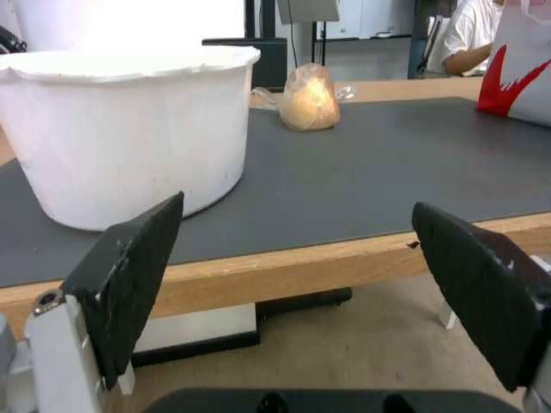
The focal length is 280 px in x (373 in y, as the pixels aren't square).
Input: Compared with the spot at pixel <43, 125>, is the spot at pixel <542, 242> farther from the camera? True or false?
Output: true
Input: Where along the depth axis is the spot at pixel <249, 137>, counting from the camera?
Output: 40.6 centimetres
Input: From the spot at pixel <249, 137>, how far is the spot at pixel <43, 125>?
Output: 25.6 centimetres
Input: Now find how far the spot at pixel <143, 39> is from the spot at pixel <322, 301>.
Output: 100.4 centimetres
